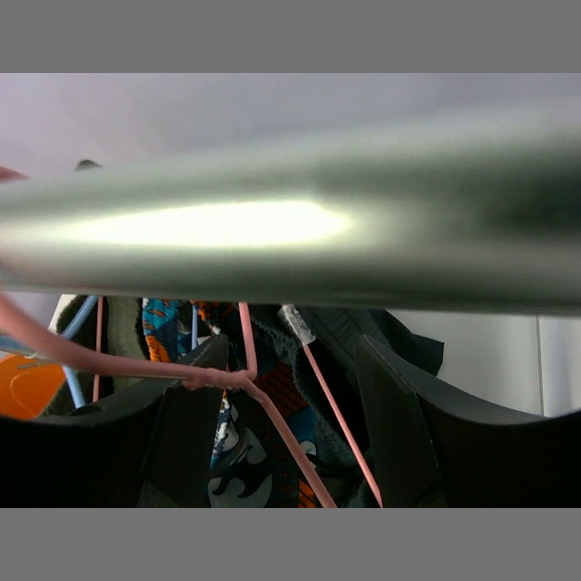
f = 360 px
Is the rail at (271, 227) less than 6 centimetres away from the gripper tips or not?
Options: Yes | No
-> No
